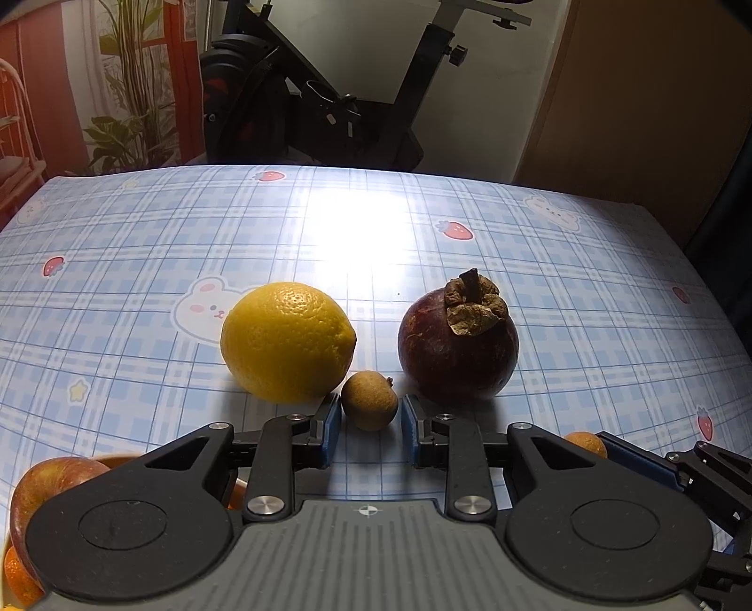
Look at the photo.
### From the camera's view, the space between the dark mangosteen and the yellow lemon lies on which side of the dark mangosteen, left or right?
left

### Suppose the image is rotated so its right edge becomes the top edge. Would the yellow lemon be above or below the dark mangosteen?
below

